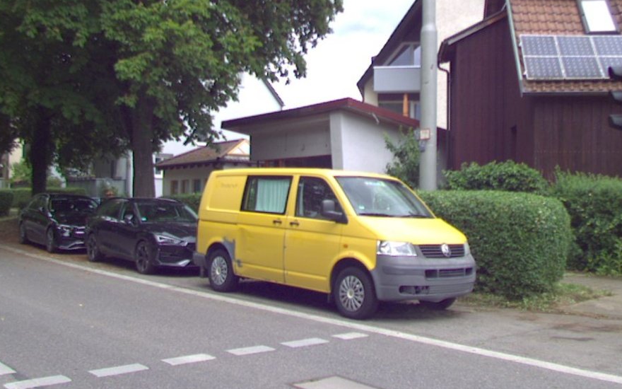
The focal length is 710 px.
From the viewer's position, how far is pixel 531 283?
10.5 meters

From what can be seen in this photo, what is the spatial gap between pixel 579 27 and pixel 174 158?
938 inches

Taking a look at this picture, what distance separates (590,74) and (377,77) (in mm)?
19101

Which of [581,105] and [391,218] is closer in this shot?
[391,218]

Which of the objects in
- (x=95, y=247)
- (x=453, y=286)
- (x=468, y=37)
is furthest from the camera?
(x=468, y=37)

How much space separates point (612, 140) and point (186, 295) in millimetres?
10144

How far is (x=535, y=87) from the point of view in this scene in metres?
15.4

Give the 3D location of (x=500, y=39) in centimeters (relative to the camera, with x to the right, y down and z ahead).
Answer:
(527, -418, 1966)

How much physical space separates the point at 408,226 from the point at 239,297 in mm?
2992

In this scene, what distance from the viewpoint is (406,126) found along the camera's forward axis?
2199 cm

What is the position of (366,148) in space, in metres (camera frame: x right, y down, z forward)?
(1.67, -1.34, 21.31)

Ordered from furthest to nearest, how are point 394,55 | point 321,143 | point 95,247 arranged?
1. point 394,55
2. point 321,143
3. point 95,247

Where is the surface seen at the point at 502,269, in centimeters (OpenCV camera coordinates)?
(288, 109, 1064)

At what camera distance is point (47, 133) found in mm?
29259

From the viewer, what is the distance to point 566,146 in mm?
15550

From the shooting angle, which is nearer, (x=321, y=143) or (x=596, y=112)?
(x=596, y=112)

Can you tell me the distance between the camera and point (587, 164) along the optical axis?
15.5 meters

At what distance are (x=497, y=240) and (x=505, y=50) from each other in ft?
34.3

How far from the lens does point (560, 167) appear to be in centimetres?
1547

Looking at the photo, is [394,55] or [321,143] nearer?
[321,143]

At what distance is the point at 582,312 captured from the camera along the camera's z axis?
10.0 m

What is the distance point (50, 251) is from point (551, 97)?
40.2ft

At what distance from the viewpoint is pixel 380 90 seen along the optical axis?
1341 inches
